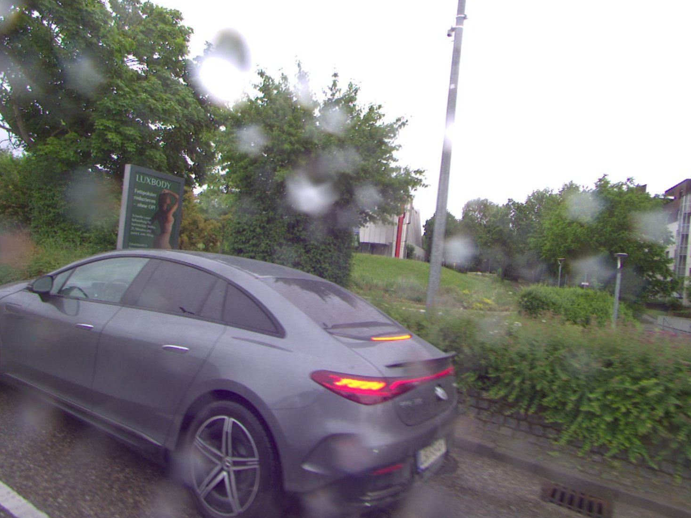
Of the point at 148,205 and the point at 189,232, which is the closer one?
the point at 148,205

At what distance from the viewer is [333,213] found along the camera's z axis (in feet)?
30.2

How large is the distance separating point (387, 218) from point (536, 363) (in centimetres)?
446

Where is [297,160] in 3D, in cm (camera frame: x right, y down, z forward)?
(-81, -160, 788)

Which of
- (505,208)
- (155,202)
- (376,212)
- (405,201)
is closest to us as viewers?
(376,212)

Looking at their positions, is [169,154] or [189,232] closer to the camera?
[189,232]

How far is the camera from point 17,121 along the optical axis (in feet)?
41.4

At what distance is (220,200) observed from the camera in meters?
23.4

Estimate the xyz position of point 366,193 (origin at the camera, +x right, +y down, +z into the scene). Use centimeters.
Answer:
(38, -115, 849)

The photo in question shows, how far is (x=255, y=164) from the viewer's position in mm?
9009

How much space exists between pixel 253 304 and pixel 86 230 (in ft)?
36.5

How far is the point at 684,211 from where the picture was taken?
62.9 m

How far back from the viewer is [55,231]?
1178cm

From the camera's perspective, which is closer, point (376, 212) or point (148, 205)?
point (376, 212)

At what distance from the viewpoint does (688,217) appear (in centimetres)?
6450

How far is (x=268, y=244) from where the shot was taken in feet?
28.0

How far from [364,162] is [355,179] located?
1049 millimetres

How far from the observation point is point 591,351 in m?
4.89

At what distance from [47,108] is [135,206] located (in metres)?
5.78

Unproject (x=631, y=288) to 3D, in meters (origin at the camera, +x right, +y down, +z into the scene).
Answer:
(24.30, 2.46, 40.27)

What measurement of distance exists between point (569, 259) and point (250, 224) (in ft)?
134

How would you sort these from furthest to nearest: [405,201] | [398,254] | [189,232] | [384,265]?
[398,254], [384,265], [189,232], [405,201]

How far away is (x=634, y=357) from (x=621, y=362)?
0.45 feet
